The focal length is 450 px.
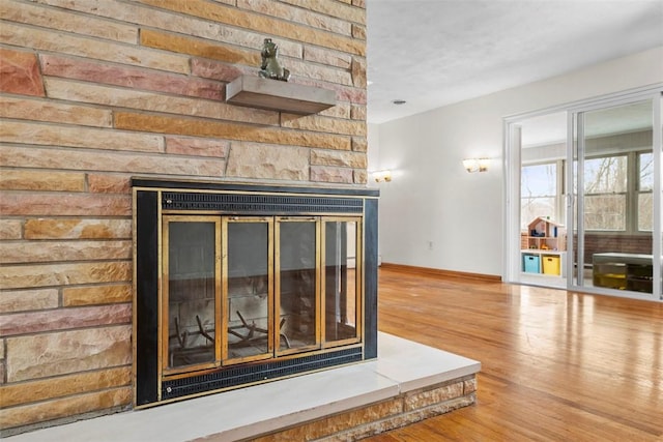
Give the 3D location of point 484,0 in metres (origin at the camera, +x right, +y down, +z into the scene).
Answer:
(1.18, -1.71, 3.49)

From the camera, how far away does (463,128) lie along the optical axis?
655cm

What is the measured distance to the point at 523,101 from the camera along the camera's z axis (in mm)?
5742

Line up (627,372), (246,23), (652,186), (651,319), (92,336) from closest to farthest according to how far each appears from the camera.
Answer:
(92,336) → (246,23) → (627,372) → (651,319) → (652,186)

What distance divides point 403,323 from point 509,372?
3.84ft

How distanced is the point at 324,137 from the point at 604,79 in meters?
4.35

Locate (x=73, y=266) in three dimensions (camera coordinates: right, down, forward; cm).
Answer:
(-86, 15, 150)

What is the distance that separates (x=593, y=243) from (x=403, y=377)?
427cm

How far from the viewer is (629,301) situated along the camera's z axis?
15.1ft

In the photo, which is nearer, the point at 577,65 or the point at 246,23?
the point at 246,23

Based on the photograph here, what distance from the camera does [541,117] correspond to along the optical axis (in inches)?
225

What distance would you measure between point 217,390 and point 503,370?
153 cm

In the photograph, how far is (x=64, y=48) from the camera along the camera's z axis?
1.49 meters

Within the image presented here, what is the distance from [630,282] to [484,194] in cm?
208

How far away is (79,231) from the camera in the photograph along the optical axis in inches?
59.3

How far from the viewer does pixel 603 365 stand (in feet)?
8.07

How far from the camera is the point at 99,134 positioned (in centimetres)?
154

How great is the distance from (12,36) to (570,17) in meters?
3.96

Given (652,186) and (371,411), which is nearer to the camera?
(371,411)

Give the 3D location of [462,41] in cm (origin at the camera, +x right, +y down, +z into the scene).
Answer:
(125, -171, 429)

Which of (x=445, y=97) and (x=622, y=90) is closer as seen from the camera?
(x=622, y=90)

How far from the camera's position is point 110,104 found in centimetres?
156

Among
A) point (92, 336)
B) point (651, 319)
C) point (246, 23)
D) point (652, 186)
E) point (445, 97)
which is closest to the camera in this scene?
point (92, 336)
